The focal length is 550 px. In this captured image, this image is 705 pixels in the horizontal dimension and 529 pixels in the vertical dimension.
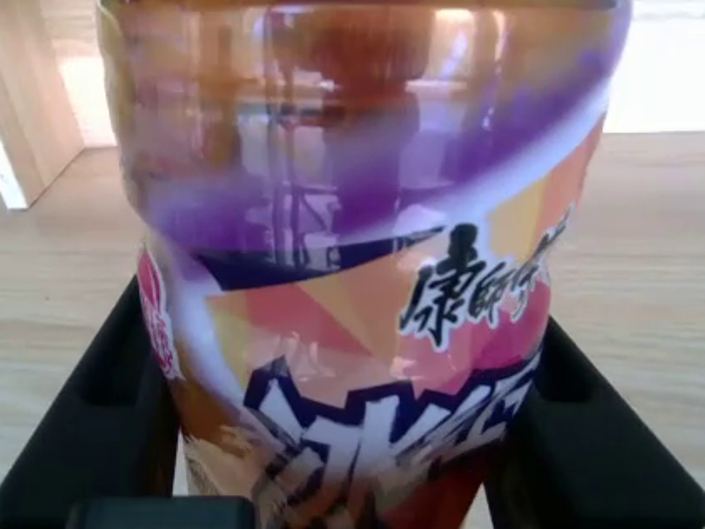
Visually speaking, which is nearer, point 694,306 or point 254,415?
point 254,415

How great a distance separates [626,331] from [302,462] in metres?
0.249

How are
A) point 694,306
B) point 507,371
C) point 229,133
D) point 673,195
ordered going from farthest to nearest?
point 673,195 → point 694,306 → point 507,371 → point 229,133

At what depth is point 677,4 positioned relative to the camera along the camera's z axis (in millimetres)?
364

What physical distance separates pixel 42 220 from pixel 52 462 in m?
0.349

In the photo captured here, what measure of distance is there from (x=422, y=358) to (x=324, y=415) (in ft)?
0.046

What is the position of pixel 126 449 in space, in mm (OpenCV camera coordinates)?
(-30, 24, 68)

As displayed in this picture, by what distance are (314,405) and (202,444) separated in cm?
2.4

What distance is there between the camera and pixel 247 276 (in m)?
0.063

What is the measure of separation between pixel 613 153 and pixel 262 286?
16.03 inches

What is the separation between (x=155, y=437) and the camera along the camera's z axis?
0.075 meters

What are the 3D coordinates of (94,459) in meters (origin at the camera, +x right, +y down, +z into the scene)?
(-0.033, 0.025, 0.066)

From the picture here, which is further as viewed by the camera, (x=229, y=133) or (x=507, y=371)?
(x=507, y=371)

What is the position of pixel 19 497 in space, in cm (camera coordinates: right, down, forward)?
(-3.9, 2.8, 5.9)

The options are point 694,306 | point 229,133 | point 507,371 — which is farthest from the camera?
point 694,306

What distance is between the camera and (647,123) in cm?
42.6

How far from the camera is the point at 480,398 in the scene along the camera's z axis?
0.248 ft

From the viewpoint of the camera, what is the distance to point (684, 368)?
264mm

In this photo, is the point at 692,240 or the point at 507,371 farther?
the point at 692,240

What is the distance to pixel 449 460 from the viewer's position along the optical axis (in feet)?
0.260

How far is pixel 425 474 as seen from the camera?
78 millimetres

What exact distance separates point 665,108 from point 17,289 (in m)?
0.453

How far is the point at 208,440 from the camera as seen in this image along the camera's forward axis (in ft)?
0.258
